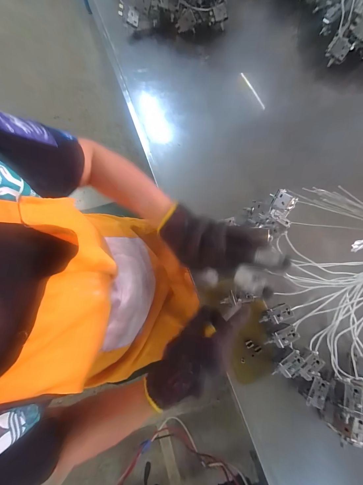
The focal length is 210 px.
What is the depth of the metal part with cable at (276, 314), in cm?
35.7
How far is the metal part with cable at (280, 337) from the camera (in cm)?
34.8
